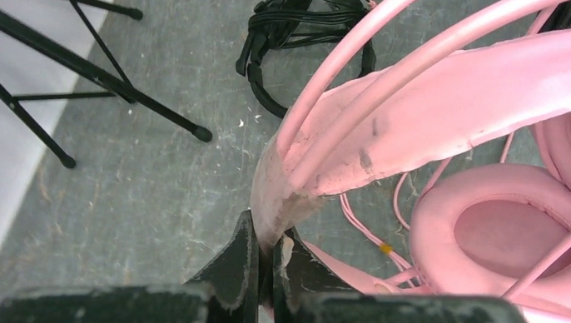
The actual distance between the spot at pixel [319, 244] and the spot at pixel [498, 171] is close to 9.6 in.
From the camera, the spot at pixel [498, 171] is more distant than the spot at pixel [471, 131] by 4.2 in.
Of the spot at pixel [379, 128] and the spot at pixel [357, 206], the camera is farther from the spot at pixel [357, 206].
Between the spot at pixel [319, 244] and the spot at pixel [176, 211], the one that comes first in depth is the spot at pixel [319, 244].
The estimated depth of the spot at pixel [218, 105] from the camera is 20.3 in.
